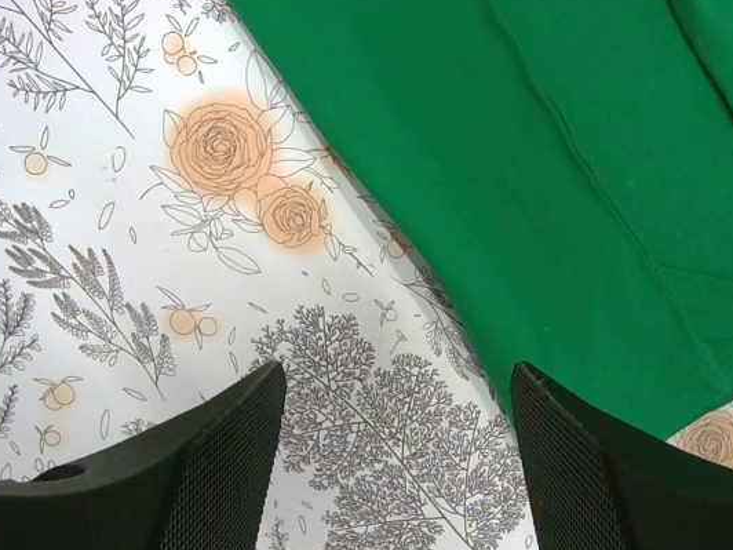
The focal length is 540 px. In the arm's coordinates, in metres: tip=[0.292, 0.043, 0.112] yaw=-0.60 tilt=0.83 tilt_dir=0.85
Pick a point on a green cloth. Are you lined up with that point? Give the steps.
Green cloth: pixel (531, 116)
Going straight down, the gripper lands at: (369, 335)
Offset right in the picture ≈ 0.072 m
Offset up in the picture ≈ 0.100 m
Picture right, in the arm's axes = (cos(yaw), sin(yaw)) = (cos(-0.60), sin(-0.60)) = (0.825, -0.565)
Picture up, in the arm's axes = (-sin(yaw), cos(yaw)) = (0.565, 0.825)
Move = offset right · picture right + offset up · picture up = 0.072 · (0.825, -0.565) + 0.100 · (0.565, 0.825) = (0.116, 0.042) m
Goal = tip + move = (0.292, 0.043) + (0.116, 0.042) = (0.408, 0.085) m
Distance to move = √(0.116² + 0.042²) = 0.123 m
Lined up (within 0.02 m)? 0.123 ≥ 0.02, so no
